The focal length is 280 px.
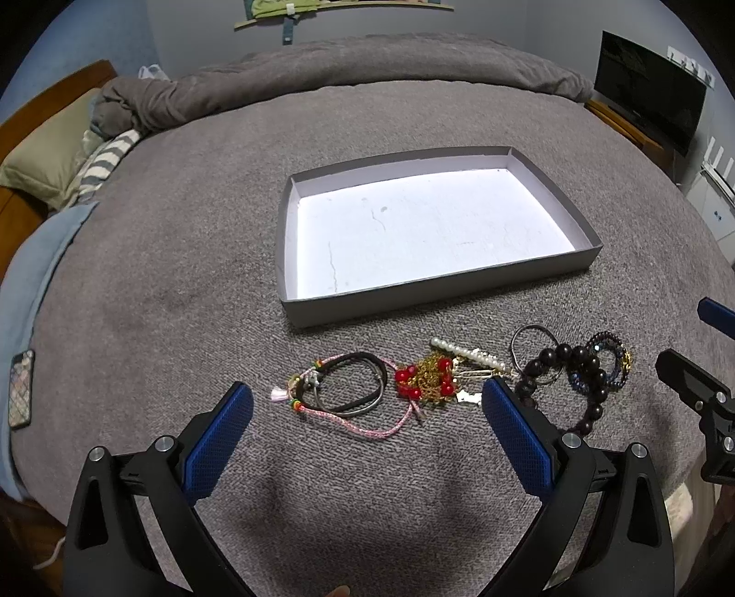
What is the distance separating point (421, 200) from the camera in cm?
29.5

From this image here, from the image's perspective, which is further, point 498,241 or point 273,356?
point 498,241

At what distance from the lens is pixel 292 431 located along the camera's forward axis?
0.172 metres

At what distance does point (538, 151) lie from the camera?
365 mm

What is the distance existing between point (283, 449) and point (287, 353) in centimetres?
7.4

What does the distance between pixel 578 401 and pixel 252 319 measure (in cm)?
27.7

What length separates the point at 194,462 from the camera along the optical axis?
6.1cm

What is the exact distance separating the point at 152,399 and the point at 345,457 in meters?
0.179

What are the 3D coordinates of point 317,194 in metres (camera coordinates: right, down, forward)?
(-0.060, -0.131, 0.319)

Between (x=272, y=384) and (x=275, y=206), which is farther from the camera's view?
(x=275, y=206)

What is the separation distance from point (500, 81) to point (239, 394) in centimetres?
96.8

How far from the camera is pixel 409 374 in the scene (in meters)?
0.180

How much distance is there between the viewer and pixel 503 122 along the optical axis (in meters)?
0.430

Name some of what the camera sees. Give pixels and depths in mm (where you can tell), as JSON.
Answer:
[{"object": "grey tray", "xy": [425, 291], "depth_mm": 201}, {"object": "black cord bracelet", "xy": [353, 385]}, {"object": "pink braided cord", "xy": [367, 427]}, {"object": "pearl hair clip", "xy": [468, 353], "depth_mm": 183}]

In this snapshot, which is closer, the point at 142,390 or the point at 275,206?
the point at 142,390

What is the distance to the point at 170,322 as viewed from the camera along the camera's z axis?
235 millimetres

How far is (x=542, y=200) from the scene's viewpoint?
273mm

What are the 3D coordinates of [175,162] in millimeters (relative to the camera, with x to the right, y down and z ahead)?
(-422, -309, 459)
